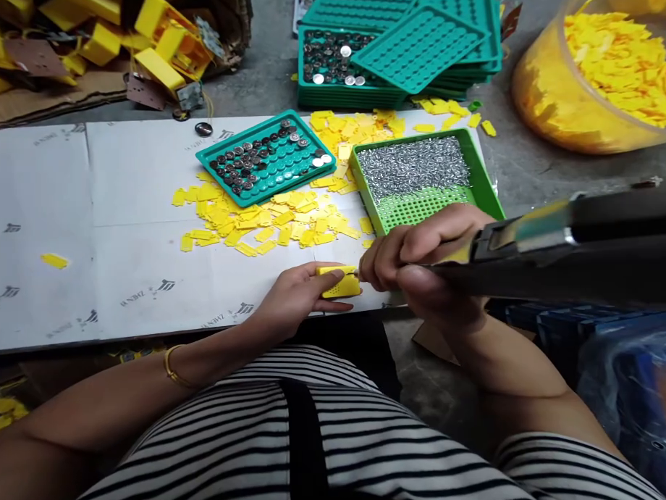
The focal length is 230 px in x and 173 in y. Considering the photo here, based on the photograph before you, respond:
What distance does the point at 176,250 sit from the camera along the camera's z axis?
0.270 m

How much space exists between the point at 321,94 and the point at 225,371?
0.412m

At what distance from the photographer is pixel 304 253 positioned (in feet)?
0.937

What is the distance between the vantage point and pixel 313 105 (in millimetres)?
298

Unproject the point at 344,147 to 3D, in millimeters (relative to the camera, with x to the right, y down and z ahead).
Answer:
(14, -171, 292)

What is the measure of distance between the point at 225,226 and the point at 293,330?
173mm

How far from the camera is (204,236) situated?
0.888 feet

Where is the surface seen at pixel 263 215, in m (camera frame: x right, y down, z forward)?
(-0.085, -0.055, 0.276)

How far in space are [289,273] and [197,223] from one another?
144 millimetres

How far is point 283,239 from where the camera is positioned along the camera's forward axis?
0.927ft

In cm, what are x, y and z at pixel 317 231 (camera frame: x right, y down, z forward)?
(-1.9, -3.0, 28.3)

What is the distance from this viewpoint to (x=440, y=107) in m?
0.320

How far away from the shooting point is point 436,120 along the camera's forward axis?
1.047 ft

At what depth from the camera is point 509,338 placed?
21.4cm

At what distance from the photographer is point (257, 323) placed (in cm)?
20.2

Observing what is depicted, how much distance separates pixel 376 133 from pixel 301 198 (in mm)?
150
